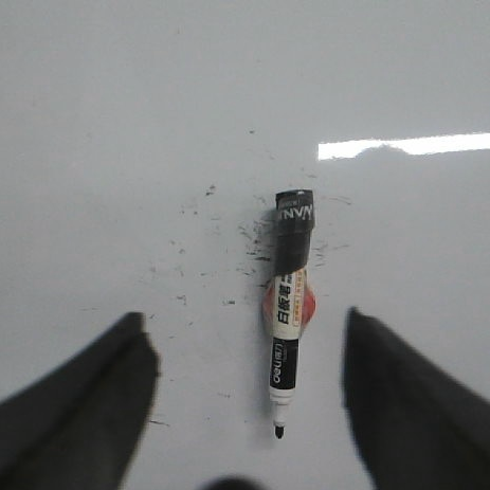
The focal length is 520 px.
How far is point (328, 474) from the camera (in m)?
0.322
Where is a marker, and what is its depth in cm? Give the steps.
Position in the image: (291, 309)
Opposite edges: (289, 191), (289, 403)
Size in the image = 403 − 191 = 212 px
Real size ≈ 11.9 cm
Distance from the camera = focal length × real size / size in the image = 520 × 11.9 / 212 = 29.2 cm
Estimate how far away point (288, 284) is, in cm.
28.0
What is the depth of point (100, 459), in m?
0.089
